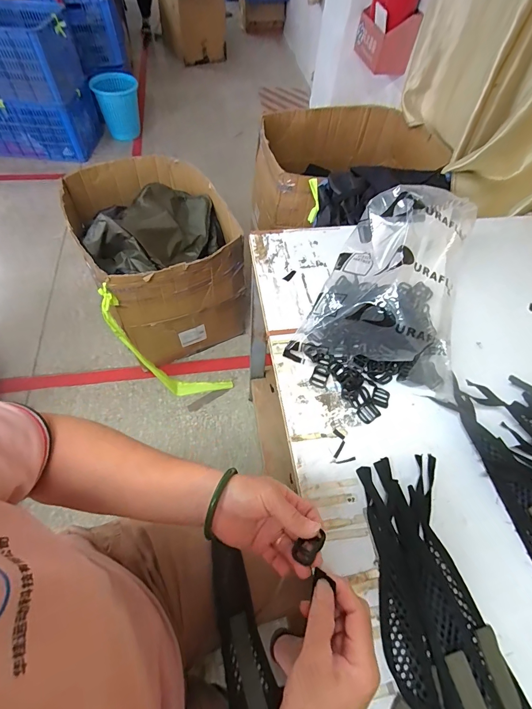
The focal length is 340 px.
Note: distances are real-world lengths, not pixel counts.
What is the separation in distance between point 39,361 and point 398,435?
142.5 centimetres

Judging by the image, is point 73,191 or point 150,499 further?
point 73,191

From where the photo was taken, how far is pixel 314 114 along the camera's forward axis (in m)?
1.375

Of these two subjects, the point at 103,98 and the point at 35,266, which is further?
the point at 103,98

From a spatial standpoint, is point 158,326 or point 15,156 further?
point 15,156

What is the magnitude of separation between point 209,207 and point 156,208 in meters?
0.198

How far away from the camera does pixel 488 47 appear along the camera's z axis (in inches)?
44.02

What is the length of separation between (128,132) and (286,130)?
1.248 metres

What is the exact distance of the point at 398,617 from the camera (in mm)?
381

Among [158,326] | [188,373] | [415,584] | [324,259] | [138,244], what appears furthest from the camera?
[188,373]

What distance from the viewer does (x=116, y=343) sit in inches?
54.83

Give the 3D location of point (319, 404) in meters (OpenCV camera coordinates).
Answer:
(0.083, 0.077, 0.523)

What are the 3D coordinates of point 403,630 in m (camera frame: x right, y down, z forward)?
(0.152, 0.306, 0.376)

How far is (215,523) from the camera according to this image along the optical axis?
1.130ft

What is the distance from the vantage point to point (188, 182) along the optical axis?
1.274 metres

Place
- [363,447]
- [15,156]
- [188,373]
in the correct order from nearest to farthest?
[363,447], [188,373], [15,156]

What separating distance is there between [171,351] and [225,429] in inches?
14.10

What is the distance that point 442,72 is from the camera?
4.013 feet

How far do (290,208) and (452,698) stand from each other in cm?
122.1

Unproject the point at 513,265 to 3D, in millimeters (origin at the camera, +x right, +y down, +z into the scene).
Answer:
(503, -181, 690)

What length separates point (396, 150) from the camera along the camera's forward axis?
144.3 centimetres

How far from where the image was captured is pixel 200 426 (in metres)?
1.257

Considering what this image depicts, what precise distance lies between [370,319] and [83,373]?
3.935 ft
